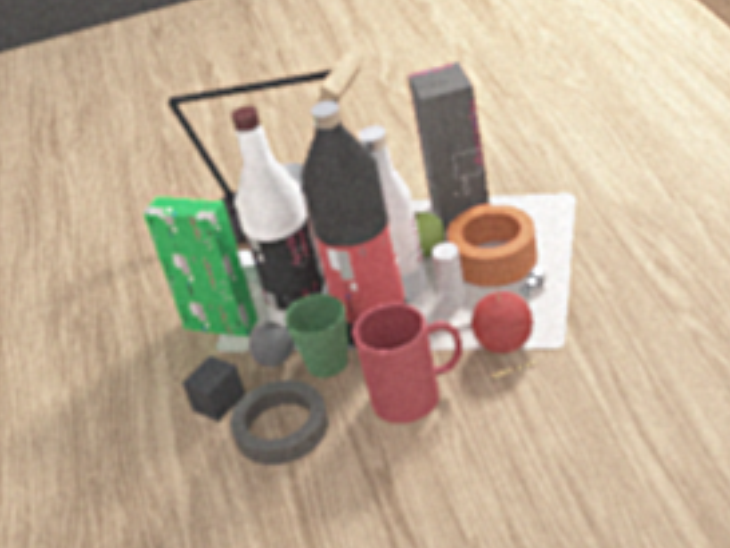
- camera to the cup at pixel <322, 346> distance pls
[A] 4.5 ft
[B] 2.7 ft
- [A] 4.5 ft
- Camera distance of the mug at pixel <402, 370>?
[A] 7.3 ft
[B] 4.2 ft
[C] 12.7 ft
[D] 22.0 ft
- [B] 4.2 ft
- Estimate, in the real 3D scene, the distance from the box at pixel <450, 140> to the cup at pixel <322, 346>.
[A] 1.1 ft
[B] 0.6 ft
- [A] 1.1 ft
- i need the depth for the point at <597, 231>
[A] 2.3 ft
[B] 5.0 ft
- [B] 5.0 ft
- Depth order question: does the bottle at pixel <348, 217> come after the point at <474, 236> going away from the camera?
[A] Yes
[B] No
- [B] No
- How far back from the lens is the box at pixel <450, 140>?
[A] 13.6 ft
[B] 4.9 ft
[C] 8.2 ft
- [B] 4.9 ft
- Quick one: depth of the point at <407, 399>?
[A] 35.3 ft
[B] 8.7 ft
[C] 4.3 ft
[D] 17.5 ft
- [C] 4.3 ft
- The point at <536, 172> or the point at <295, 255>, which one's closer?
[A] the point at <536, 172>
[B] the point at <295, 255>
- [B] the point at <295, 255>
